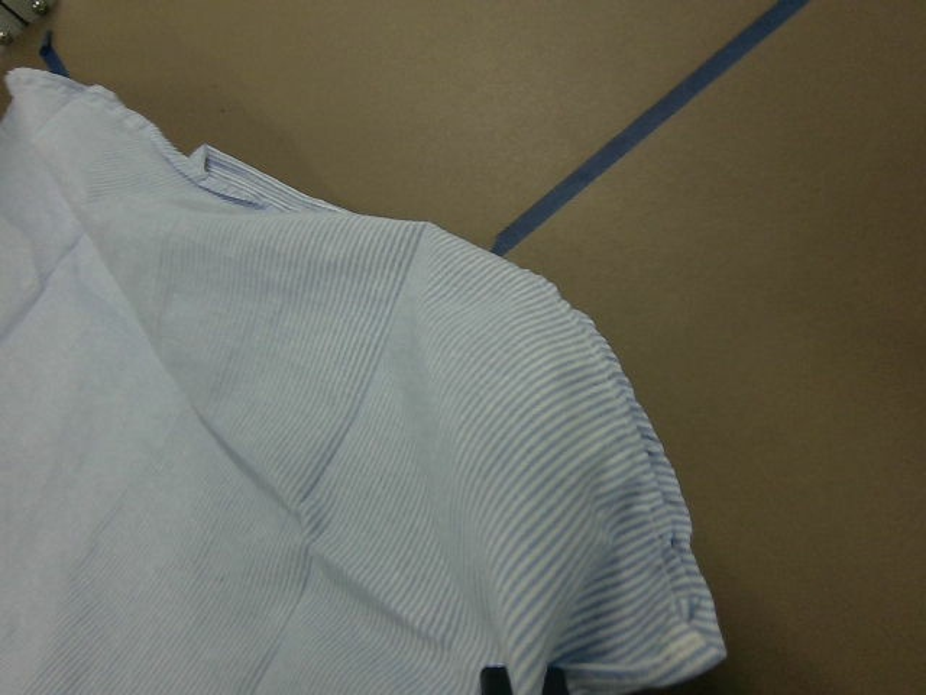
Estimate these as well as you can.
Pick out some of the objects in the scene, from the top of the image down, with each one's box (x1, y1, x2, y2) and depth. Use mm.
- blue tape strip: [39, 30, 69, 77]; 455 mm
- blue striped cloth: [0, 68, 723, 695]; 245 mm

